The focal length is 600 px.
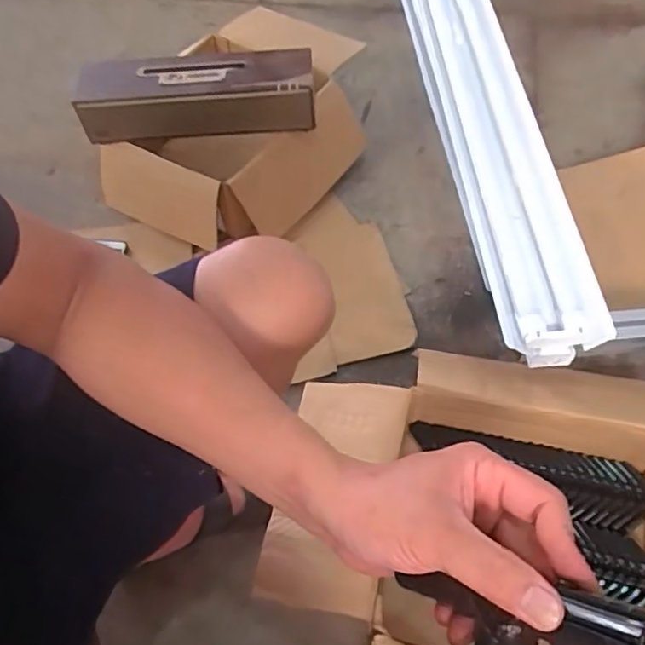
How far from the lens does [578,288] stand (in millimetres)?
714

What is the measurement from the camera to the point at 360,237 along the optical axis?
1.063 metres

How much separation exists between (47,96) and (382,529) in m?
1.398

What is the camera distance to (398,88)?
1.242 metres

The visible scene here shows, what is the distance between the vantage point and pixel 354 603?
0.591 metres

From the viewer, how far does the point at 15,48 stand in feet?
5.009

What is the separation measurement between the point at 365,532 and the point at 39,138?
1.352 m

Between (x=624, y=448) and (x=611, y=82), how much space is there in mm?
865

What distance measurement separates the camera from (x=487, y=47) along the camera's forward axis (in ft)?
3.507

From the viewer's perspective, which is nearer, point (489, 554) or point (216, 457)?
point (489, 554)

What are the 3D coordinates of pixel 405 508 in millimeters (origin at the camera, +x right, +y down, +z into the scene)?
(43, 98, 314)

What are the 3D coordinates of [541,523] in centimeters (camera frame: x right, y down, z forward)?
(11.5, 10.5, 31.3)

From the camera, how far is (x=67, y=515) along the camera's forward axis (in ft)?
1.550

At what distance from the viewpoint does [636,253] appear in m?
0.900

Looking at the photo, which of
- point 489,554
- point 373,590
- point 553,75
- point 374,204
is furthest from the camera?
point 553,75

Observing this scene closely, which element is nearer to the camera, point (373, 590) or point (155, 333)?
point (155, 333)

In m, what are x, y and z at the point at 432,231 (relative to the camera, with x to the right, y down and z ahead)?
(0.191, -0.159, 1.038)

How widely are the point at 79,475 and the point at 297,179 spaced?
74.1cm

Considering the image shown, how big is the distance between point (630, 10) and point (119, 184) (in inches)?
47.32

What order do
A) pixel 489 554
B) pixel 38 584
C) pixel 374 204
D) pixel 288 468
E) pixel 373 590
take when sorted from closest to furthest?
pixel 489 554
pixel 288 468
pixel 38 584
pixel 373 590
pixel 374 204

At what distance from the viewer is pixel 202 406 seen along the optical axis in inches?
14.97

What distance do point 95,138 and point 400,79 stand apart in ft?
2.045

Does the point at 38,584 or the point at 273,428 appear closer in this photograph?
the point at 273,428
